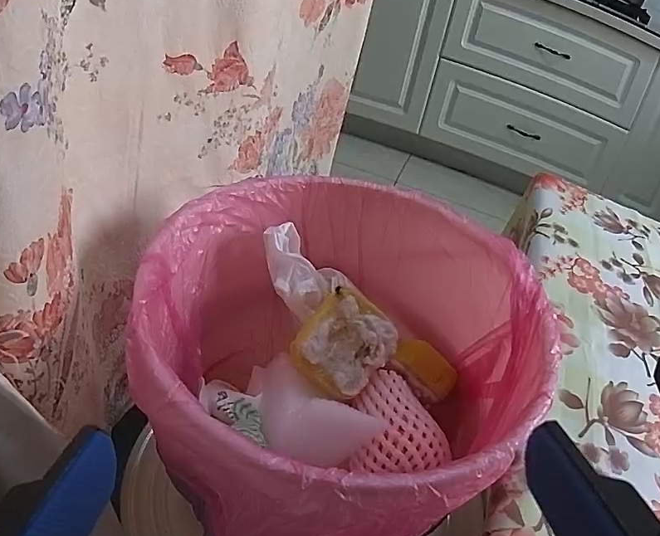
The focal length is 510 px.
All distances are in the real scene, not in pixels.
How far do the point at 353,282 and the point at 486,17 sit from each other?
1510mm

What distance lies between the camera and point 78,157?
26.5cm

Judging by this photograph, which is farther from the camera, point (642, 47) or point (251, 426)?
point (642, 47)

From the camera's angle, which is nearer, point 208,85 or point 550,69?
point 208,85

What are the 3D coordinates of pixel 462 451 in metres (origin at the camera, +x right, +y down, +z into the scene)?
(0.090, 0.123, 0.321)

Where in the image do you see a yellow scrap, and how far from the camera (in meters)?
(427,366), 0.363 meters

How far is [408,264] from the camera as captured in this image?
0.38 metres

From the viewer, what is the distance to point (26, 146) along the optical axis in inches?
7.03

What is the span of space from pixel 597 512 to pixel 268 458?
13.3 cm

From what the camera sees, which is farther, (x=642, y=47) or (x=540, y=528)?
(x=642, y=47)

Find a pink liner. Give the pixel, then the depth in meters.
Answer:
(241, 515), 0.202 meters

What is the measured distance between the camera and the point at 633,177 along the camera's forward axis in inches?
64.31

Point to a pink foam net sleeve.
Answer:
[398, 432]

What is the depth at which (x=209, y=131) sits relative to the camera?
15.56 inches

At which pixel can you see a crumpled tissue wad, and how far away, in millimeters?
(349, 337), 338 millimeters

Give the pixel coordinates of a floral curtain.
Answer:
(75,34)

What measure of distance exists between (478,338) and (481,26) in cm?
155.3

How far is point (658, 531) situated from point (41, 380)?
25.9 centimetres

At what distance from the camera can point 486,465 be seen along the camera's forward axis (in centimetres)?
20.0

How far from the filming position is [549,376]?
0.24 m

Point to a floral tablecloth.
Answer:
[639, 324]

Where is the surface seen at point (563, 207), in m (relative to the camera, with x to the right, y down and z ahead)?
(0.273, -0.072, 0.554)

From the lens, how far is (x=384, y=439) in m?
0.32
